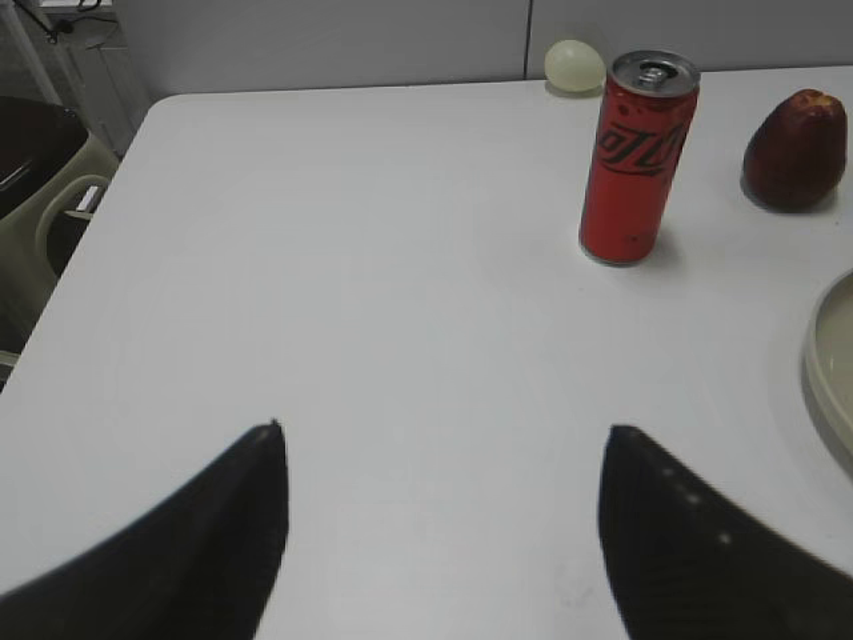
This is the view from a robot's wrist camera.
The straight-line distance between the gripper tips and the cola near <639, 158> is 323 millimeters.
